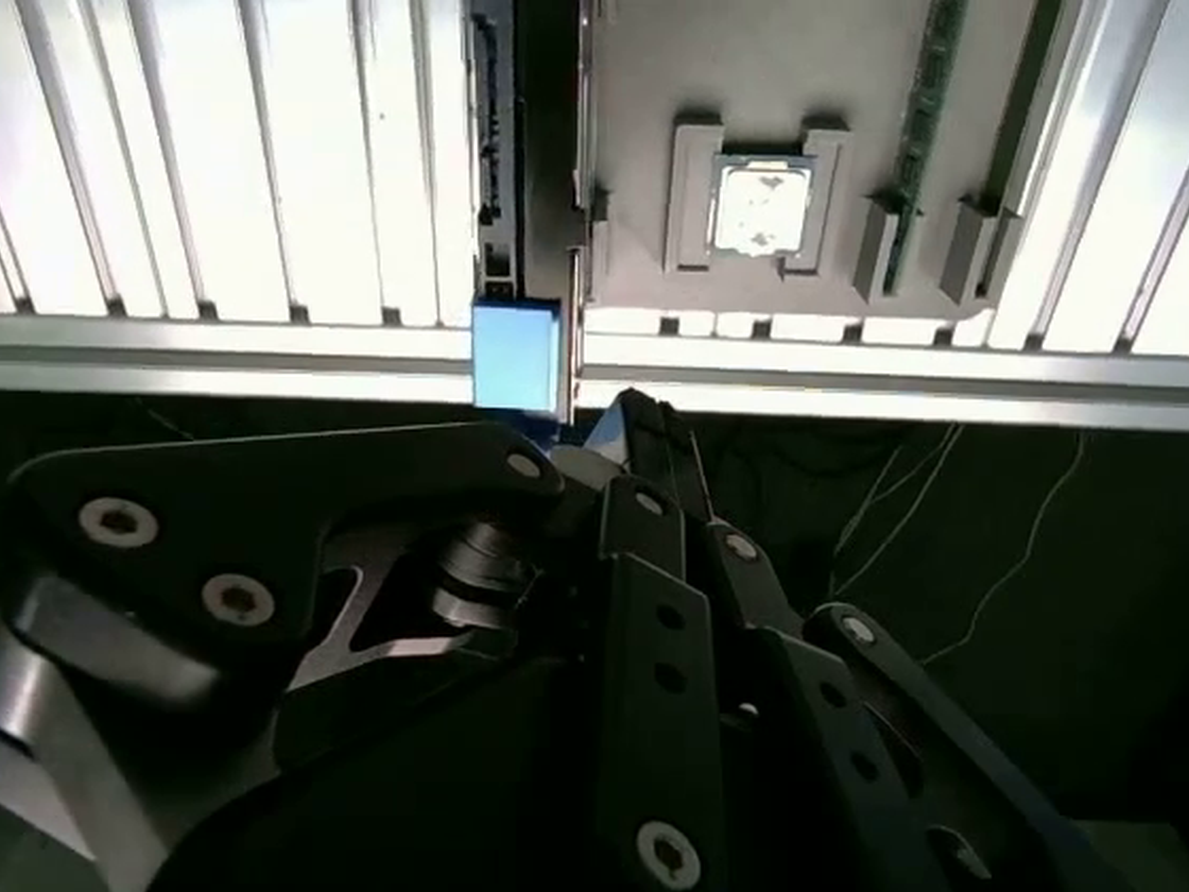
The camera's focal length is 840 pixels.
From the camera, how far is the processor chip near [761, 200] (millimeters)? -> roughly 313 millimeters
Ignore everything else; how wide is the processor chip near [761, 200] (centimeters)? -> roughly 3.4 centimeters
